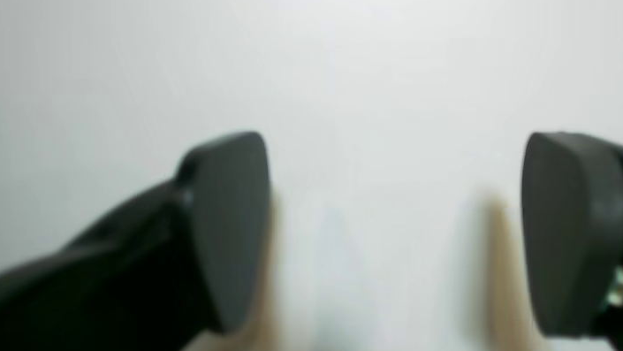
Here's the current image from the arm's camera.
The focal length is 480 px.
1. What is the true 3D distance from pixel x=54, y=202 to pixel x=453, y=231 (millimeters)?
Approximately 129 millimeters.
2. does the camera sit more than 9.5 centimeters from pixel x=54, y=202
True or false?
True.
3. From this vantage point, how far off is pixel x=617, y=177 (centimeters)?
Approximately 6.7 centimeters.
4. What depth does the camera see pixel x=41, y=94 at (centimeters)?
Approximately 16.5 centimeters.
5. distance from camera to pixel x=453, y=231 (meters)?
Approximately 0.153 meters.
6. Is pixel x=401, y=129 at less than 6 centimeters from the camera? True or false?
False.
